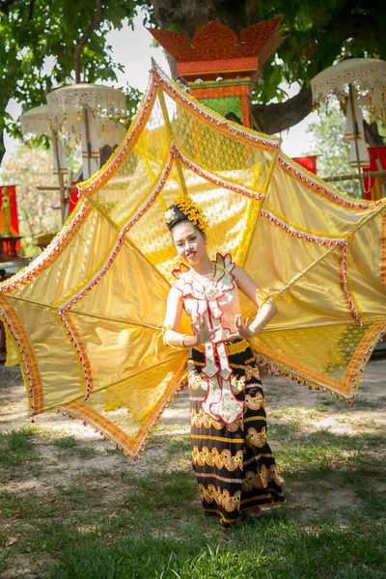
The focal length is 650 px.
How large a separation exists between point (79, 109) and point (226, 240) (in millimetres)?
6341

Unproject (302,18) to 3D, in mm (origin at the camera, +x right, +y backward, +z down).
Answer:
(1585, -9438, -3917)

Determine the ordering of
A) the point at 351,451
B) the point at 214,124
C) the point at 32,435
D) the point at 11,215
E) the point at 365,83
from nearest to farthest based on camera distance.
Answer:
the point at 214,124
the point at 351,451
the point at 32,435
the point at 365,83
the point at 11,215

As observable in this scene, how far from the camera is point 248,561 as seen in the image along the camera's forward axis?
9.61ft

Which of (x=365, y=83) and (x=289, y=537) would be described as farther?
(x=365, y=83)

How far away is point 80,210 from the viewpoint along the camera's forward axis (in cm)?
369

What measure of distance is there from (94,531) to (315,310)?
5.97ft

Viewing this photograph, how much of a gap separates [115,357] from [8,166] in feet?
149

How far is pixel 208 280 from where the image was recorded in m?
3.54

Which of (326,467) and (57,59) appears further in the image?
(57,59)

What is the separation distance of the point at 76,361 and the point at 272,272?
130 centimetres

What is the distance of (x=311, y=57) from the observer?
10758mm

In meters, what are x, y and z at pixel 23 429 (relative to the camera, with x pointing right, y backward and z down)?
(-1.45, -5.58, 1.20)

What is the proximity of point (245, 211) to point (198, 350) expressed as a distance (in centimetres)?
93

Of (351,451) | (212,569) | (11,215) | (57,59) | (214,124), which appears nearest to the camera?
(212,569)

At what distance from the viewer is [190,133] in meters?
3.84

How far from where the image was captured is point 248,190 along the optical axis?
3869 mm

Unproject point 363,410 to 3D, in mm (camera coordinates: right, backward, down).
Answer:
(1478, -5660, 1051)

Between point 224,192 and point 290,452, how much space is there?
191 cm

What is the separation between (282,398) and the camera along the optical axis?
635 centimetres

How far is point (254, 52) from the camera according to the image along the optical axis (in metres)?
6.86

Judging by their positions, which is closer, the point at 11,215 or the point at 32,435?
the point at 32,435

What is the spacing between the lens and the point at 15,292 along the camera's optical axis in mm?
3484
